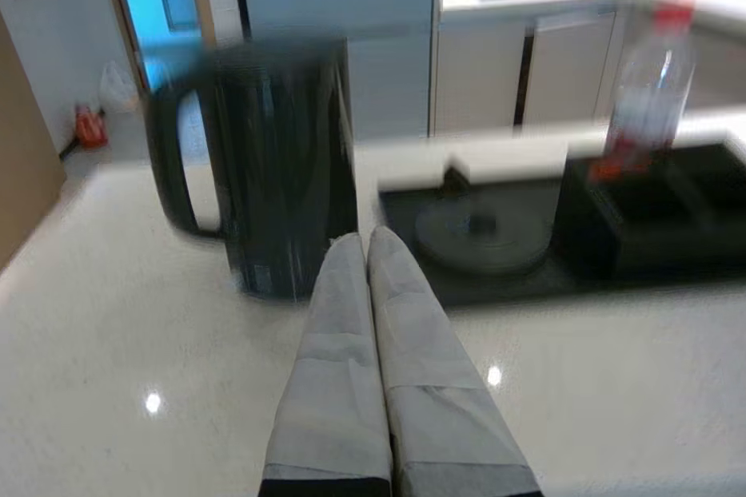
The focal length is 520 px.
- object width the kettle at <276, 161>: 173 mm
